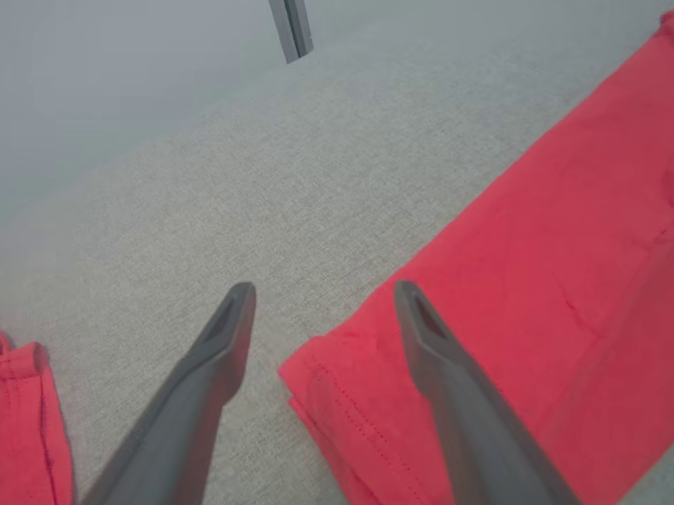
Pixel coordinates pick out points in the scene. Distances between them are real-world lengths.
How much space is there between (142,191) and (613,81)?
374mm

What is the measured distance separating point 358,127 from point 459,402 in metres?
0.253

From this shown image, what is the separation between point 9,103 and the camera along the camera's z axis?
1.594 ft

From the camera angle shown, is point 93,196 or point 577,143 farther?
point 93,196

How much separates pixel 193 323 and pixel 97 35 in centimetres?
53.4

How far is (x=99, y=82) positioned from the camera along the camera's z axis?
1.758 ft

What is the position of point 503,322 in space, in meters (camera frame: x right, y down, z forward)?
(0.081, 0.034, 0.178)

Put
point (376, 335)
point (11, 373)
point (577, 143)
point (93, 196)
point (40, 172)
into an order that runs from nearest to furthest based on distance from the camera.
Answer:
point (376, 335) < point (11, 373) < point (577, 143) < point (93, 196) < point (40, 172)

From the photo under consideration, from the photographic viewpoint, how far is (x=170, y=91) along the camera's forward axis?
23.86 inches

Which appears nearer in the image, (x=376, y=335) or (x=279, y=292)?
(x=376, y=335)

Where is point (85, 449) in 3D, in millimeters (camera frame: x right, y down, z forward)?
(-130, 102, 182)

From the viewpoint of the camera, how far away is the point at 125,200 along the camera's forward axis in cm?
29.9

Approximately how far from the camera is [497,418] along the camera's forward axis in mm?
64

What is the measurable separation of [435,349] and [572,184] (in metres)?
0.190

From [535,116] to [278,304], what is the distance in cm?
22.6

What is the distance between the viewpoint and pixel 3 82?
1.534ft

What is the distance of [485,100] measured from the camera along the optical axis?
0.914 feet

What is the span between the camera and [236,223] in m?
0.250

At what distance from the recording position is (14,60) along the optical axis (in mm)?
461

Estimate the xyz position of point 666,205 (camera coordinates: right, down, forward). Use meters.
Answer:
(0.184, -0.026, 0.198)

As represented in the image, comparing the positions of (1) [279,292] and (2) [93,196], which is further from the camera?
(2) [93,196]

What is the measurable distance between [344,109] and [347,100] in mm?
15

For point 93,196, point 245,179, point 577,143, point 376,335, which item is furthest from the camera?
point 93,196
